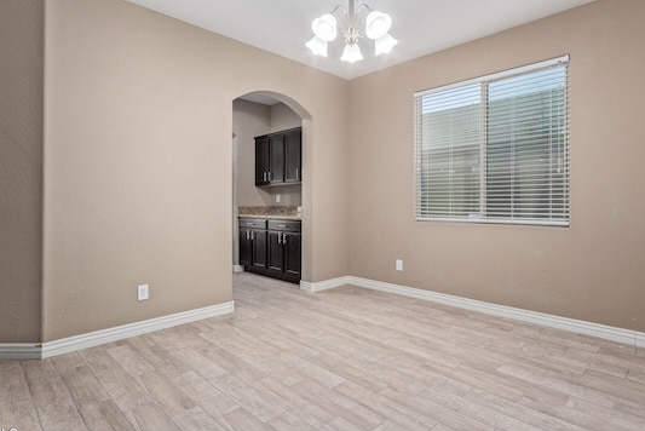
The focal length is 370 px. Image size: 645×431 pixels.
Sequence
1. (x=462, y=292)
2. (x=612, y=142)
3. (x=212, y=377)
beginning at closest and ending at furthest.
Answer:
(x=212, y=377), (x=612, y=142), (x=462, y=292)

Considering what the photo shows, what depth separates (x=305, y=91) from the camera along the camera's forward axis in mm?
4455

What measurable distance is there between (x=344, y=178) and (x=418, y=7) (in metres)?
2.34

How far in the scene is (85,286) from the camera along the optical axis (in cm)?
286

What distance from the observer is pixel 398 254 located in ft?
14.7

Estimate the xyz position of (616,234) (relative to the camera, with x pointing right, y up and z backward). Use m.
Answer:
(2.35, -0.15, -3.01)

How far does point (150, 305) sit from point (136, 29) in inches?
92.4

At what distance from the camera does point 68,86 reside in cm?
274

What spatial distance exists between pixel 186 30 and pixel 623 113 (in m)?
3.77

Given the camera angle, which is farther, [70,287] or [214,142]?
[214,142]

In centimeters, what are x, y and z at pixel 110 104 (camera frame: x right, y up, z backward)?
(-170, 89, -294)

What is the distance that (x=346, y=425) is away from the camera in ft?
6.23

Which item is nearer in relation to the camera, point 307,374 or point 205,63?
point 307,374

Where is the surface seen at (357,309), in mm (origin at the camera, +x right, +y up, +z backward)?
(363, -966, -3906)

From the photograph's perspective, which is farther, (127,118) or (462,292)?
(462,292)

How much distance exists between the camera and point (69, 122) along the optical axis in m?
2.75

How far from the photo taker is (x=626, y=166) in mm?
2939

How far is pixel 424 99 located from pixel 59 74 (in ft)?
11.5

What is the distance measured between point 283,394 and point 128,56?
2854 millimetres

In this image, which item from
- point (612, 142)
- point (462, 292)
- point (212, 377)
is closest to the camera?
point (212, 377)

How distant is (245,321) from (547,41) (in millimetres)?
3736

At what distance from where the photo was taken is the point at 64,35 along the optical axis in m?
2.71

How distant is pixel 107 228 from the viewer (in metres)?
2.95
